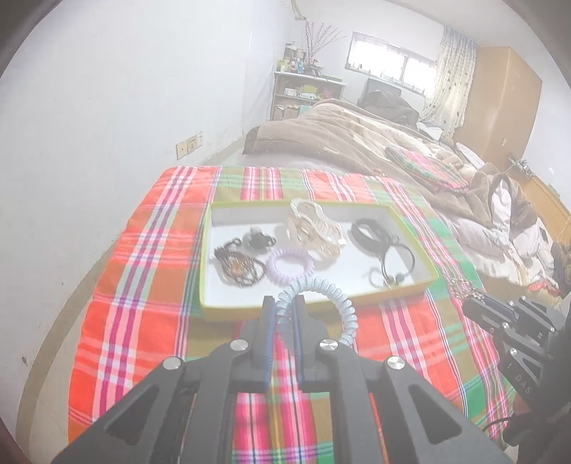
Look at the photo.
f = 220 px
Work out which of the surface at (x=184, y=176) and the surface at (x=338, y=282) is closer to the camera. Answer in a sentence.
Comparing the surface at (x=184, y=176) and the surface at (x=338, y=282), the smaller distance from the camera belongs to the surface at (x=338, y=282).
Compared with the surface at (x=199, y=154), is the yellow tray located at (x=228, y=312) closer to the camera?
yep
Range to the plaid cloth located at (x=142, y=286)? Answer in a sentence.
Along the camera's viewing axis, the plaid cloth located at (x=142, y=286) is 0.204 m out.
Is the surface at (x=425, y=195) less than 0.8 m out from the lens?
yep
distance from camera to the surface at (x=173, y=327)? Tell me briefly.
The camera depth at the surface at (x=173, y=327) is 0.181 m.
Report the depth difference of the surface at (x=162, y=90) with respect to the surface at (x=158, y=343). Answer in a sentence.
From the viewpoint, the surface at (x=162, y=90) is farther than the surface at (x=158, y=343) by approximately 0.521 m.
